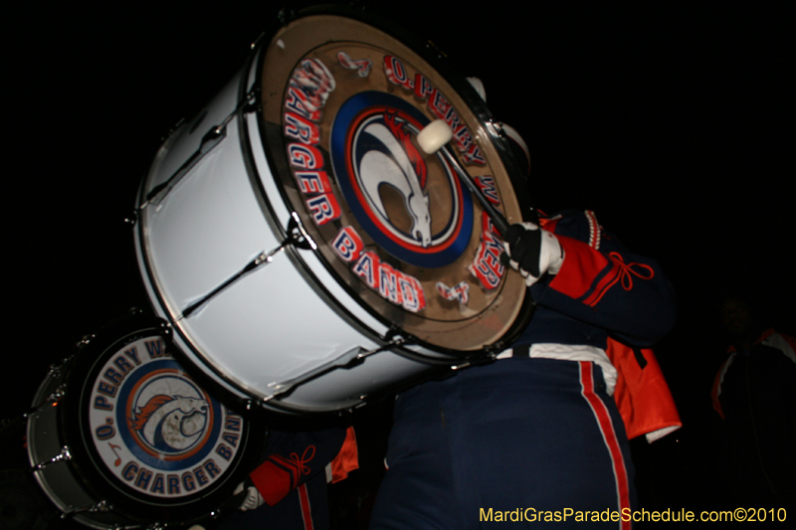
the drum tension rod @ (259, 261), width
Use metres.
About 0.013 m.
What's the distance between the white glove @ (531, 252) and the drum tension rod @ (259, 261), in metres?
About 0.528 m apart.
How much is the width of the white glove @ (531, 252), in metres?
Around 0.099 m, I'd say.
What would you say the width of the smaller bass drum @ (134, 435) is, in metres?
About 0.588 m.
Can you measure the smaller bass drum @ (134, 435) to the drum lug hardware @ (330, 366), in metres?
Estimated: 0.764 m.
